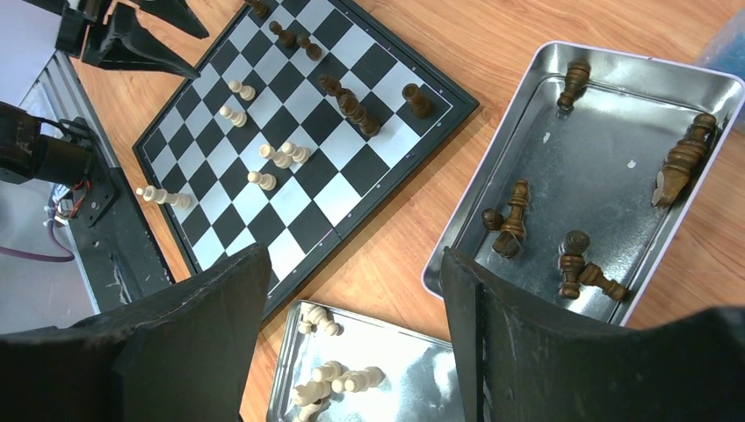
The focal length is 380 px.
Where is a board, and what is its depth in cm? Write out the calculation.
Pixel: (198, 153)
Endpoints: (178, 239), (387, 30)
Size in the image = sqrt((387 - 178)**2 + (239 - 30)**2) = 296 px
True size ~ 31.1 cm
Distance from the camera = focal length * true size / size in the image = 380 * 31.1 / 296 = 39.9 cm
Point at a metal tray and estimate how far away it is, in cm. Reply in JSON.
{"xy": [588, 154], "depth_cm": 27.1}
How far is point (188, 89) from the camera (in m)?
0.463
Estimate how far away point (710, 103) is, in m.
0.233
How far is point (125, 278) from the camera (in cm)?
47.6
